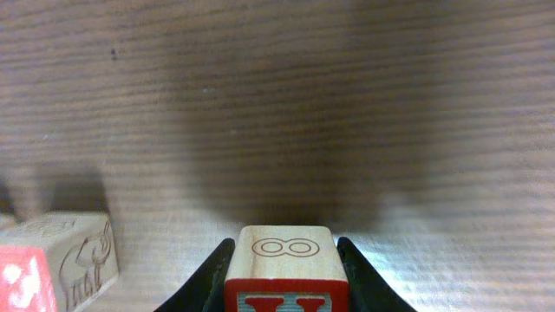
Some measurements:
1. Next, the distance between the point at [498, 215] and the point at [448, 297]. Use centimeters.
3.6 centimeters
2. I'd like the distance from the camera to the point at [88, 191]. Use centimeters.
11.7 centimeters
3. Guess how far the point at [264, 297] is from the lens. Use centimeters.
6.9 centimeters
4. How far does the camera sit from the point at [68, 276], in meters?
0.097 meters
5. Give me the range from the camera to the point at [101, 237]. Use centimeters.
11.3 centimeters
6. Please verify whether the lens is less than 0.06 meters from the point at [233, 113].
no
